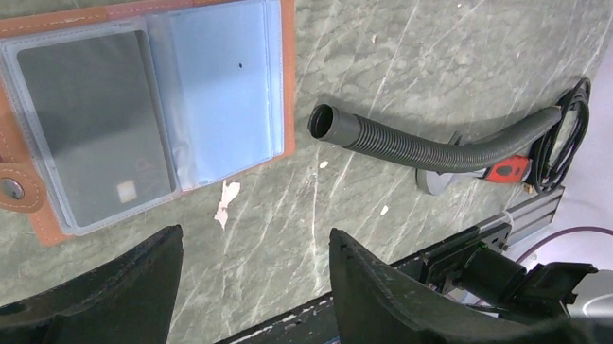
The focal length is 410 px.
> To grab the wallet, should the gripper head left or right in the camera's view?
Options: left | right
left
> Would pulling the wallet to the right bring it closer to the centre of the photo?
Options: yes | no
yes
